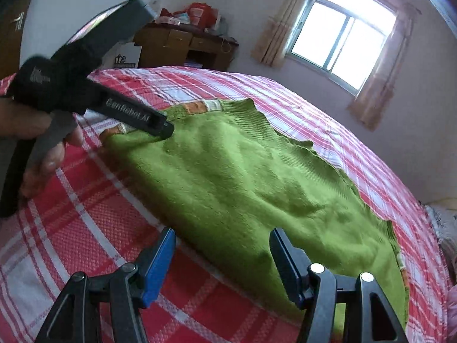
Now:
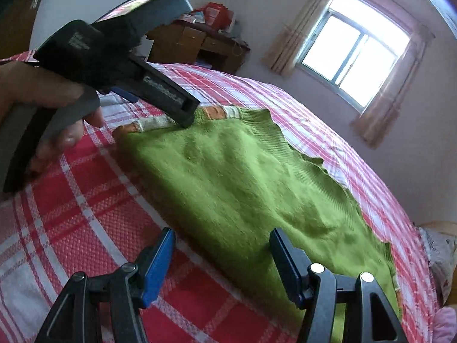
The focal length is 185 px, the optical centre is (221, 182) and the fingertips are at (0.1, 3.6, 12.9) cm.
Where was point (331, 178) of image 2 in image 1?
[322, 160]
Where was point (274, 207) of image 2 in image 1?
[252, 188]
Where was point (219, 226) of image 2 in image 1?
[192, 209]
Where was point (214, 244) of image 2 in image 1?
[193, 228]
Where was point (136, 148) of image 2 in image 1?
[119, 147]
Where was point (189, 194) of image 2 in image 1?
[167, 182]
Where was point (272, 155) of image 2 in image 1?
[256, 141]
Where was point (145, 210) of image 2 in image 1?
[129, 201]
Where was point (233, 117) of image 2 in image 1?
[214, 110]
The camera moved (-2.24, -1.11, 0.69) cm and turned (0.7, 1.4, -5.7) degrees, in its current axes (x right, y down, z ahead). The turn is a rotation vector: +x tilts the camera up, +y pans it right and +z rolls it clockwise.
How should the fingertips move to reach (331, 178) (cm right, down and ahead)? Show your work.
In image 1: (322, 160)
Lens distortion: too large to triangulate
Depth by eye ≈ 26.1 cm
Right of the camera ≈ 17.8 cm
Down from the camera ≈ -0.7 cm
Offset = (right, down, depth) − fingertips = (17.8, -0.7, 26.1) − (0.1, 3.6, 12.9) = (17.7, -4.3, 13.2) cm
Between the fingers? no
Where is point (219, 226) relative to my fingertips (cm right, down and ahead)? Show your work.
In image 1: (192, 209)
Lens distortion: small
Without the rotation = (192, 209) rotated by (-0.7, -1.4, 5.7) degrees = (185, 208)
Shift in x = 185 − 219 = -34 px
Pixels from centre = 185 − 221 = -36 px
Depth = (focal length × move right − pixels from centre × move ahead) ÷ shift = (185 × (-2.24) − (-36) × 0.69) ÷ (-34) = (-414.4 − (-24.84)) ÷ (-34) = -389.56 ÷ (-34) = 11.5 cm
Right of the camera = (x − centre x) × depth ÷ focal length = (219 − 221) × 11.5 ÷ 185 = -0.1 cm
Down from the camera = (y − centre y) × depth ÷ focal length = (226 − 182) × 11.5 ÷ 185 = 2.7 cm
Offset = (right, down, depth) − fingertips = (-0.1, 2.7, 11.5) − (0.1, 3.6, 12.9) = (-0.2, -0.9, -1.4) cm
Between the fingers? maybe
